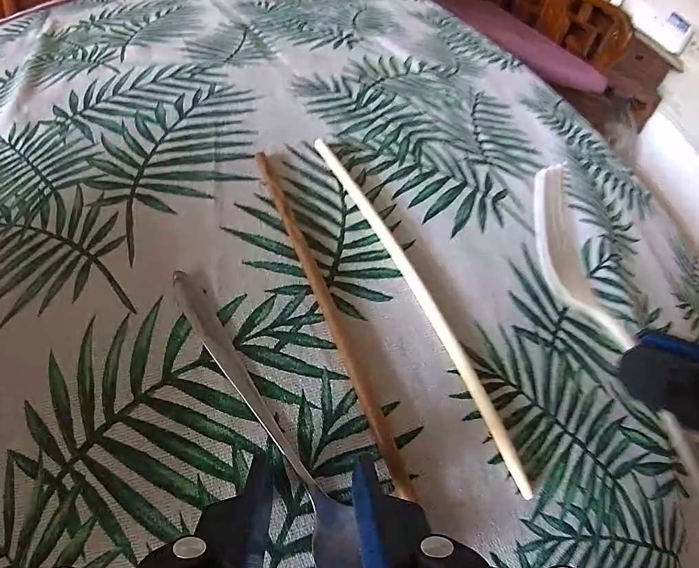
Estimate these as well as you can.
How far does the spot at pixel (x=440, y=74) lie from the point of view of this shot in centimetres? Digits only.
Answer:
32.6
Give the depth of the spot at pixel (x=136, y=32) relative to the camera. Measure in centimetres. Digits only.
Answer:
29.5
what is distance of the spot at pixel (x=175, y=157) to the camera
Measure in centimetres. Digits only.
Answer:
19.7
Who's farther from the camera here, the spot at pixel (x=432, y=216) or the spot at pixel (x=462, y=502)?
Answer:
spot at pixel (x=432, y=216)
